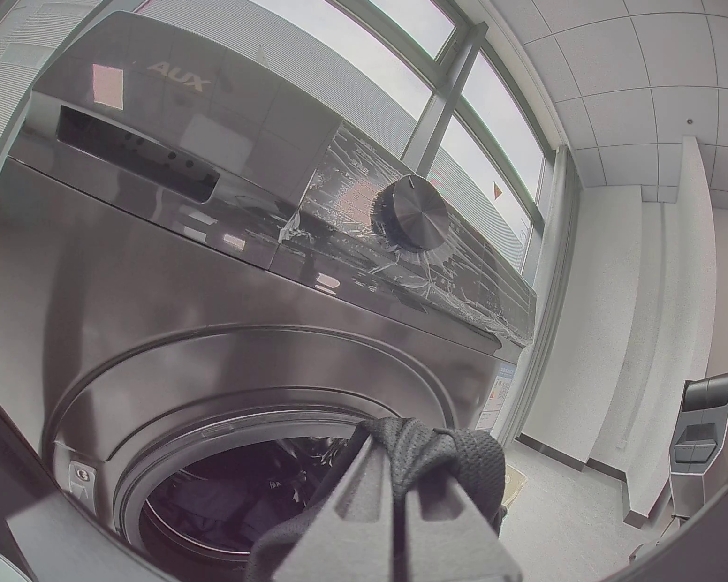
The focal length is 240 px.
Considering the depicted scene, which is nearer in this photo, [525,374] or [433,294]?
[433,294]

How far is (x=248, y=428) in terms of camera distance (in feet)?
0.485

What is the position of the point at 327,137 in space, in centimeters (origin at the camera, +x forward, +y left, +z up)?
(14.6, 2.6, 10.1)

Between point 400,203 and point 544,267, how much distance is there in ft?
6.541

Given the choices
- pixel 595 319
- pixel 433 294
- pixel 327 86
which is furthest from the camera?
pixel 595 319

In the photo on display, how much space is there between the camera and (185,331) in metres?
0.122

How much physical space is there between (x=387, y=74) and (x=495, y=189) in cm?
99.0

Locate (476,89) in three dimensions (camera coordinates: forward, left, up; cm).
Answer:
(121.2, -69.3, 132.9)

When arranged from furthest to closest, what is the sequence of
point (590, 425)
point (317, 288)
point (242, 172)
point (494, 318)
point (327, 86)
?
point (590, 425) → point (327, 86) → point (494, 318) → point (317, 288) → point (242, 172)

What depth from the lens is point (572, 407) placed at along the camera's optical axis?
149.2 cm

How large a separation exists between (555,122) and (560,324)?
188.4cm

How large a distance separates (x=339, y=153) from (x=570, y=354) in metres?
2.458

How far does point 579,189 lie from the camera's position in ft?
6.224

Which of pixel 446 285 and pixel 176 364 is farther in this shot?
pixel 446 285

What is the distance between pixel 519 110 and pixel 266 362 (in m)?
2.441

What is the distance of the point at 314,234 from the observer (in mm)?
145

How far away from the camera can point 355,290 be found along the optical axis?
0.168m

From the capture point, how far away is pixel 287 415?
16.3 cm

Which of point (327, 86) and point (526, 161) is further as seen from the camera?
point (526, 161)

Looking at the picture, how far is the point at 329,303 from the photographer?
0.527 feet

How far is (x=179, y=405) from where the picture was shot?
12.9 cm

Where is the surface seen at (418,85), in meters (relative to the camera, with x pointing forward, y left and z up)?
(1.045, -0.256, 1.096)

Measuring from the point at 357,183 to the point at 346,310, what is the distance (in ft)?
0.284
